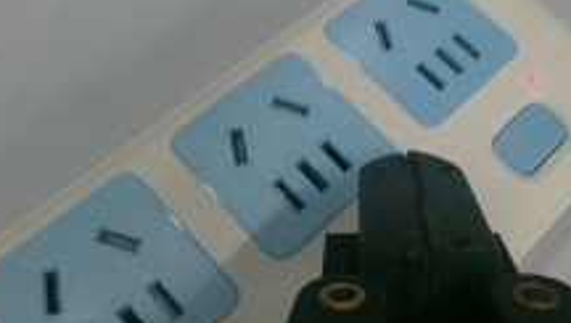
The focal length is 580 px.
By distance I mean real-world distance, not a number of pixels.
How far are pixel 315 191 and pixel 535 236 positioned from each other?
0.152 ft

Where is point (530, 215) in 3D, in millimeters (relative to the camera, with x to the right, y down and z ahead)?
(51, 11, 114)

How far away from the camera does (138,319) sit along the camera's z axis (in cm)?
10.4

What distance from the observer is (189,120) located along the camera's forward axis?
12.0cm

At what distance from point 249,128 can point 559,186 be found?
0.067 meters

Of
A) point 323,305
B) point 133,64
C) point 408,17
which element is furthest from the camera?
point 133,64

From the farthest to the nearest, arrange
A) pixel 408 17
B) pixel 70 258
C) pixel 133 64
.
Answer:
pixel 133 64 → pixel 408 17 → pixel 70 258

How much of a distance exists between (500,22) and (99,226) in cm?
10.0

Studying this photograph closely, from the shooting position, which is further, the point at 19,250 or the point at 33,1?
the point at 33,1

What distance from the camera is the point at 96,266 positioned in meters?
0.107

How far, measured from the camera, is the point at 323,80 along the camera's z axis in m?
0.123

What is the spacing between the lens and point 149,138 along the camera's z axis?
118 millimetres

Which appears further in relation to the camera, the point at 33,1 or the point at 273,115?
the point at 33,1

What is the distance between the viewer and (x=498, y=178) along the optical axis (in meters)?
0.117

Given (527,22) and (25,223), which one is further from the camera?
(527,22)

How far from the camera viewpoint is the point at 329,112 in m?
0.121

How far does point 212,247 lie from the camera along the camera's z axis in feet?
0.357

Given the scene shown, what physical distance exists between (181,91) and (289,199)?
58 millimetres

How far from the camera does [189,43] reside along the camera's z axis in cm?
16.3

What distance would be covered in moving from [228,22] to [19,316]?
95 mm

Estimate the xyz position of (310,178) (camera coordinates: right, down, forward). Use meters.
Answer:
(0.005, 0.003, 0.115)

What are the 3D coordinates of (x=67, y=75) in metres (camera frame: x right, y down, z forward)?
(-0.056, -0.022, 0.158)

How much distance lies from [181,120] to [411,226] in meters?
0.057
